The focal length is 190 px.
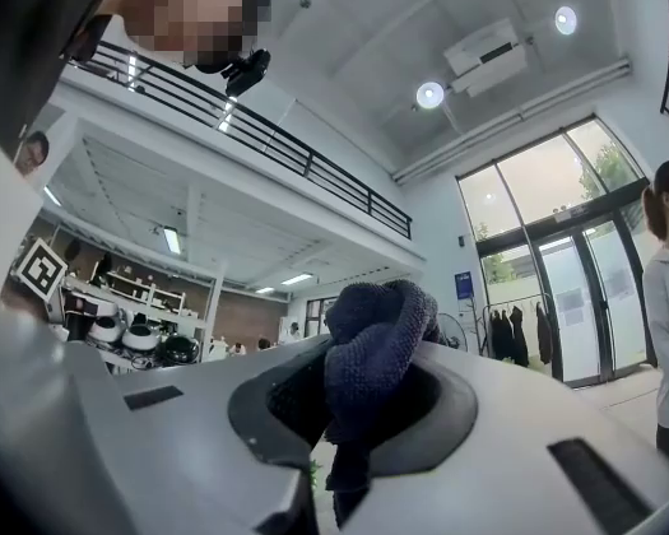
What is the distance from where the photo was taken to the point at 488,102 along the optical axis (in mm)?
2335

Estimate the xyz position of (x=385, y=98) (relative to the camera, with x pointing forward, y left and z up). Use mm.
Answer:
(3090, -1016, 3629)

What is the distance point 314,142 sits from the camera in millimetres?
2812

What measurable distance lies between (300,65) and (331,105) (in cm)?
109.6

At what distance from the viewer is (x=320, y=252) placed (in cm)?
305.6

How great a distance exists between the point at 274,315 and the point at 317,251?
484.2 cm

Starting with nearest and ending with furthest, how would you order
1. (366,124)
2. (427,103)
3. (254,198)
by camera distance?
(254,198) → (427,103) → (366,124)

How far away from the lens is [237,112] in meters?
1.89

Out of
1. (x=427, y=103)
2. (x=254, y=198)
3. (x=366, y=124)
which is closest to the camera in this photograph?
(x=254, y=198)

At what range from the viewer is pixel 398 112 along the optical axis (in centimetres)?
333.4

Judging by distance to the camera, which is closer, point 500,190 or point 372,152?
point 500,190

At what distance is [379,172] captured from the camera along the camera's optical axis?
3.85 meters

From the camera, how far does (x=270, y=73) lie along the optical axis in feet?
7.33

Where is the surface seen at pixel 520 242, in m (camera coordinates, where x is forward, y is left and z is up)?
(2.307, -3.067, 0.312)

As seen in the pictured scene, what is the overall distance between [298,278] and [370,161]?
9.743 ft

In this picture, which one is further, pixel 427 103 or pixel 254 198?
pixel 427 103

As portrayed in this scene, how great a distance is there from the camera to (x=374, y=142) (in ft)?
11.79

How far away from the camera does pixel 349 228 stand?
8.026 ft

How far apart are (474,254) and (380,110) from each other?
3.71m

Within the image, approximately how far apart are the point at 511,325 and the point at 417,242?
7.686 feet

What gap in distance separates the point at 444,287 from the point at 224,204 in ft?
11.98

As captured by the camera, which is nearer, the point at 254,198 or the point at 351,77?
the point at 254,198

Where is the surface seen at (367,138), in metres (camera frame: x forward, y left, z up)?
(3.480, -0.656, 2.751)
